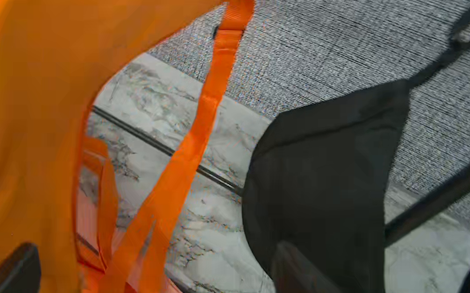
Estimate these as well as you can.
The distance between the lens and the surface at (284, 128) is 38 cm.
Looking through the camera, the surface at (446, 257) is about 66 cm away.
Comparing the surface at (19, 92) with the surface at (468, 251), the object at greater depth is the surface at (468, 251).
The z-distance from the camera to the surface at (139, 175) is 51 cm.
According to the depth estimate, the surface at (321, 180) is 37 cm from the camera.
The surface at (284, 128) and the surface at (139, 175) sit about 27 cm from each other.
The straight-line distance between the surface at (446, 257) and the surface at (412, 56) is 33 cm.
